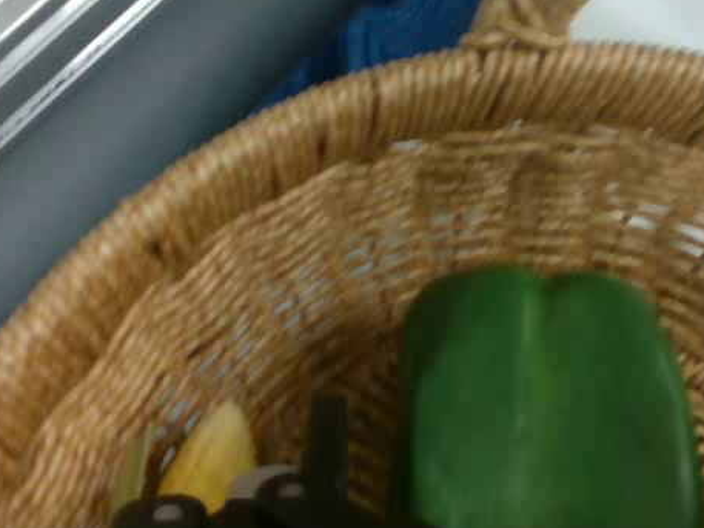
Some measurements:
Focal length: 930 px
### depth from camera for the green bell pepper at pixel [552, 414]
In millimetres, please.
It's 184 mm away.

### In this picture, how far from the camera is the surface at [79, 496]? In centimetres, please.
20.6 cm or so.

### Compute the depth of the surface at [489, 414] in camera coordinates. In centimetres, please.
The depth is 18.5 cm.

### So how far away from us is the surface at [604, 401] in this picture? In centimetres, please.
Around 18.5 cm.

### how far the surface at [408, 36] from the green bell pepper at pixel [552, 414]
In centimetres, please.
That's roughly 36.0 cm.

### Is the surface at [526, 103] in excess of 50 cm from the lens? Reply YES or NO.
NO

